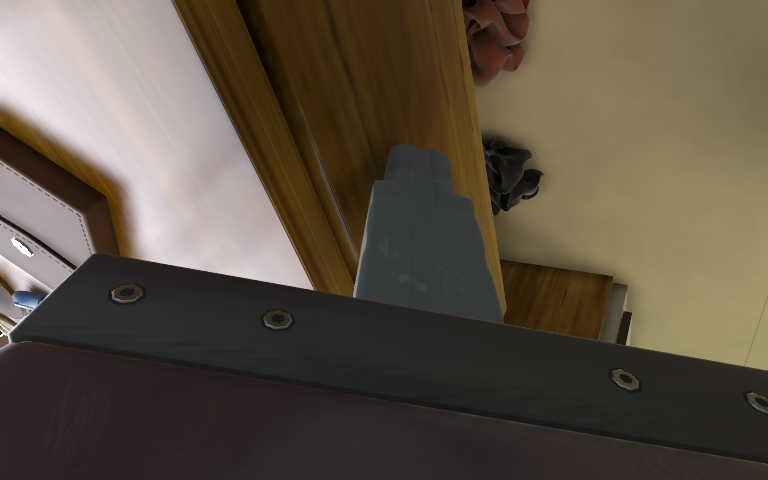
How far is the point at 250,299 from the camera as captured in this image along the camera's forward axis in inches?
2.84

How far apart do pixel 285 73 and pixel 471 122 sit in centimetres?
13.9

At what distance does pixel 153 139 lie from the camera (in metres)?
0.152

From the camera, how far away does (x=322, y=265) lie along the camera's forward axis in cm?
16.9

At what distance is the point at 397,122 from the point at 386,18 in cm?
3.7

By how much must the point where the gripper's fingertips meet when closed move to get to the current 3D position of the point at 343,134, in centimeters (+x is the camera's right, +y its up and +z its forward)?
(-2.4, 1.2, -2.1)

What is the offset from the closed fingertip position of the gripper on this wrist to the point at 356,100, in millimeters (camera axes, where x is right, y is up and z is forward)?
(-20, 24, -17)

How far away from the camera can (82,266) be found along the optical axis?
72mm

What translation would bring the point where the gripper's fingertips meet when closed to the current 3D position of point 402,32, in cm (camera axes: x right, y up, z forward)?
(-0.4, 5.5, 0.3)

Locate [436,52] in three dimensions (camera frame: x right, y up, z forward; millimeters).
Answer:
(22, 80, 212)

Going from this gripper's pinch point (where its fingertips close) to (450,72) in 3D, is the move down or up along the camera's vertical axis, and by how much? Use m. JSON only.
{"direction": "up", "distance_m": 0.053}

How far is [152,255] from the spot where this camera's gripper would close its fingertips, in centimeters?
11.8

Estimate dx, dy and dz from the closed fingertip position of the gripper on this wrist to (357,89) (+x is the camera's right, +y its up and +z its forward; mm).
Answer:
(-20, 27, -18)

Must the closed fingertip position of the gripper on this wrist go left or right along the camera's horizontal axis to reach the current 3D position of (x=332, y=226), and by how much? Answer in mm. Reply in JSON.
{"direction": "left", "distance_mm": 29}

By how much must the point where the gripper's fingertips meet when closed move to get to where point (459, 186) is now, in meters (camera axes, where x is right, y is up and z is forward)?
(0.027, 0.004, 0.069)

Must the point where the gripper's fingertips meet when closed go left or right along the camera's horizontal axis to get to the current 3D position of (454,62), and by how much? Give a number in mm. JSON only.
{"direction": "right", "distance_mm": 21}

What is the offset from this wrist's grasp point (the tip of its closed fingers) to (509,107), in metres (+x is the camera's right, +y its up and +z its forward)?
(0.226, 0.227, 0.757)

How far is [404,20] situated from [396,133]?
0.042 metres

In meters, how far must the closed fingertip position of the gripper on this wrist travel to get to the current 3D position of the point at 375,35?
0.051

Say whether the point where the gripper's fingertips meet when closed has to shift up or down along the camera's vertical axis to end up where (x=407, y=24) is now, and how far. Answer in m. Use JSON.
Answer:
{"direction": "up", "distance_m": 0.059}
